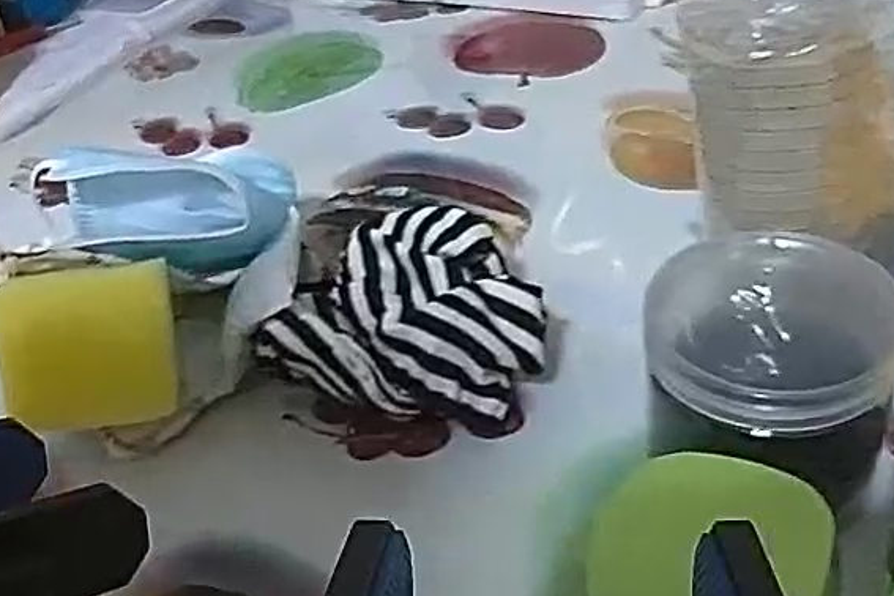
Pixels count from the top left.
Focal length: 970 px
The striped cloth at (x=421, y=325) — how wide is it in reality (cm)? 7.4 centimetres
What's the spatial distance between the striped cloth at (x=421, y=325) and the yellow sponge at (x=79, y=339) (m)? 0.107 metres
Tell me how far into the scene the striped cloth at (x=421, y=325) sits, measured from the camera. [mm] 279 millimetres
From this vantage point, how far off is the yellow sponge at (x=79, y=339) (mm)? 274 millimetres
